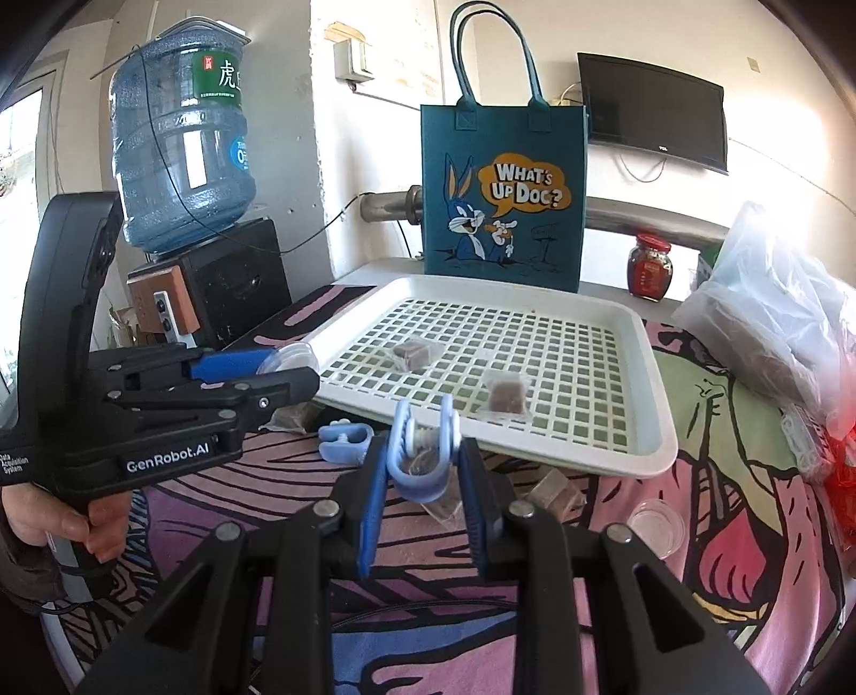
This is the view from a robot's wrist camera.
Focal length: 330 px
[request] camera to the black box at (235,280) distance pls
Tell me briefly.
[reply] About 45.7 centimeters from the camera.
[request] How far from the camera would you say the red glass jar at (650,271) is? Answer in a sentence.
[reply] It's roughly 41.6 centimeters from the lens.
